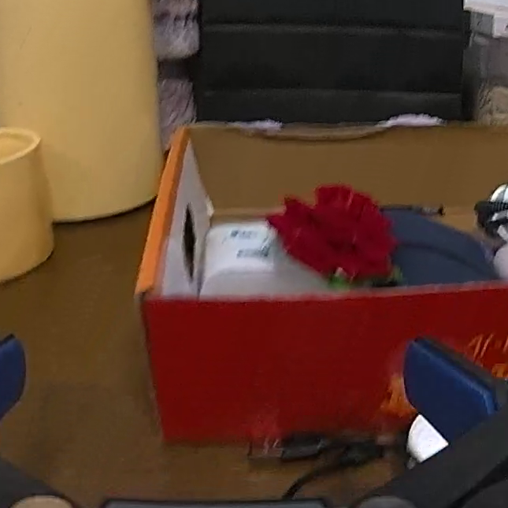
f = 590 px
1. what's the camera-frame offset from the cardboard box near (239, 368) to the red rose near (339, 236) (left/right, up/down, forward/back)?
right 4.2 centimeters, up 4.4 centimeters, forward 3.2 centimeters
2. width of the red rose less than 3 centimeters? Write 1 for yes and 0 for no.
0
